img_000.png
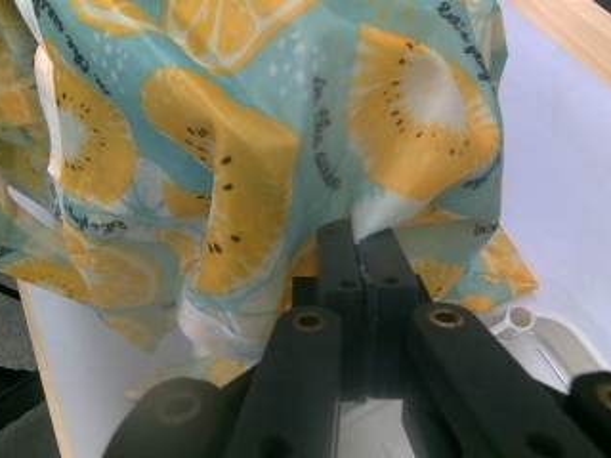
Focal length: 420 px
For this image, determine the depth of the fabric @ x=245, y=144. 82 mm
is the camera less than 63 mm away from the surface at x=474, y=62 nope
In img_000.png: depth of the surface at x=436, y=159 93 mm
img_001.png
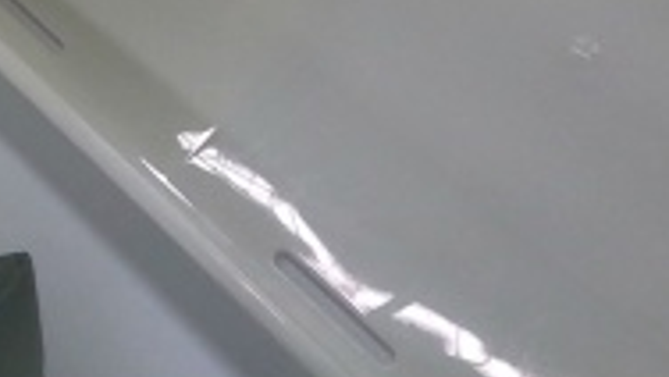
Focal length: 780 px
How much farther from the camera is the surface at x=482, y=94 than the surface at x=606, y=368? 28 mm
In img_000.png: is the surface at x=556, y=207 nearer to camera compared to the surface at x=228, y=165 nope
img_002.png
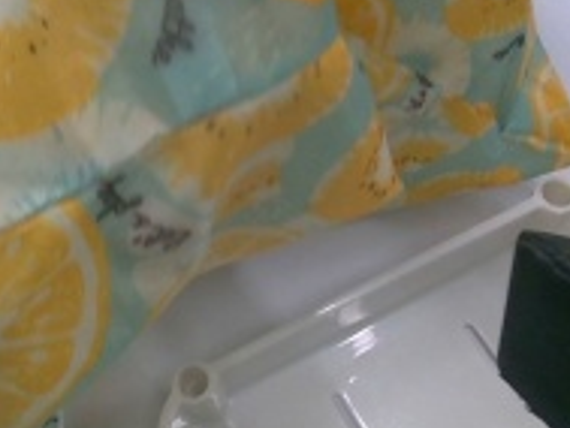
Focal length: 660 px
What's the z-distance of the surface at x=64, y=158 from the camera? 117 mm
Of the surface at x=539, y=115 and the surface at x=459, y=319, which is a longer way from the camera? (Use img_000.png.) the surface at x=539, y=115
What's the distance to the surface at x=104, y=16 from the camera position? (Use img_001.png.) 206 mm
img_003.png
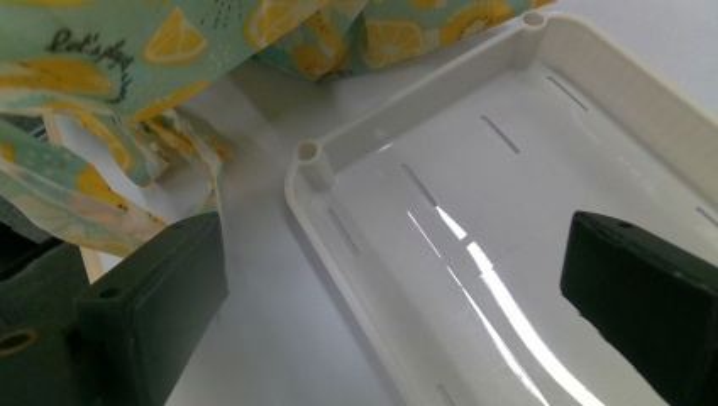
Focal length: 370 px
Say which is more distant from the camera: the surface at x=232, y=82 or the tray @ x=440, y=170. the surface at x=232, y=82
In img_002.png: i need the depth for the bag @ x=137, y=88 117 mm
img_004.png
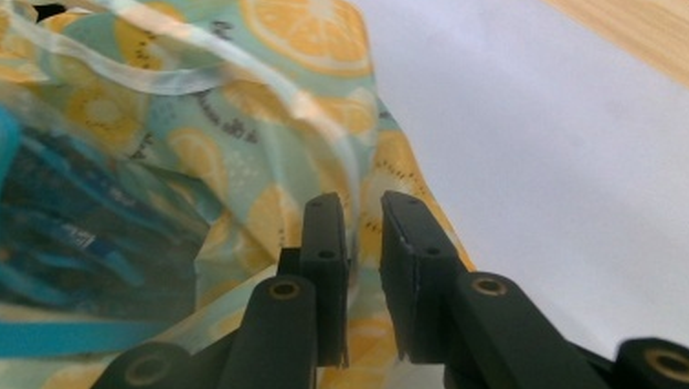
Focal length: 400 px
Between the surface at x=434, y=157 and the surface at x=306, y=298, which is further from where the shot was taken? the surface at x=434, y=157
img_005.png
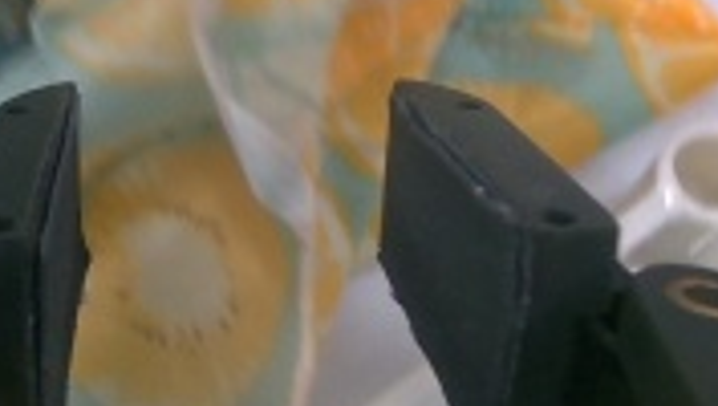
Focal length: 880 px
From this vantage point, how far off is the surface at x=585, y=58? 184 mm
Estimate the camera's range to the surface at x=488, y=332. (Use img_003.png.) 195 mm
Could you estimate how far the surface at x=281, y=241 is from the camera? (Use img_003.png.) 231 mm
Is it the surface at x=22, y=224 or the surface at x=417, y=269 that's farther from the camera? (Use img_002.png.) the surface at x=417, y=269
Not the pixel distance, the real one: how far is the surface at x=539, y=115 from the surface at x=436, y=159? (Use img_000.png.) 294 mm
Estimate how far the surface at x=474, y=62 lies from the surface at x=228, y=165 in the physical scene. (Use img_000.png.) 61 mm
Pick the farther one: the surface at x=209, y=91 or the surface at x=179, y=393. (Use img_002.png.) the surface at x=179, y=393
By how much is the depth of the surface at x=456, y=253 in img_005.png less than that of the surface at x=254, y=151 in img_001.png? 101 mm
